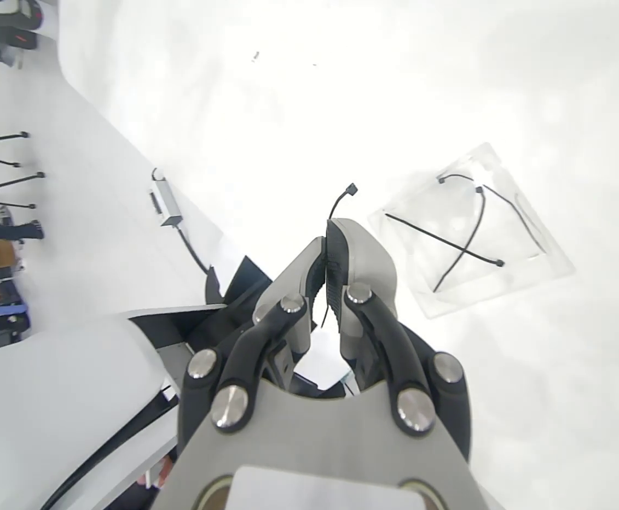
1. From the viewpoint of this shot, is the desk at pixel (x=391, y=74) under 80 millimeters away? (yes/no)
No.
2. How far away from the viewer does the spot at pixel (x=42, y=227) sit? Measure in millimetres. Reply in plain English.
The spot at pixel (x=42, y=227) appears at a camera distance of 2805 millimeters.
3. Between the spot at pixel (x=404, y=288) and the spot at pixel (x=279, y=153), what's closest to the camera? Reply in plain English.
For the spot at pixel (x=404, y=288) versus the spot at pixel (x=279, y=153), closer to the camera is the spot at pixel (x=404, y=288).
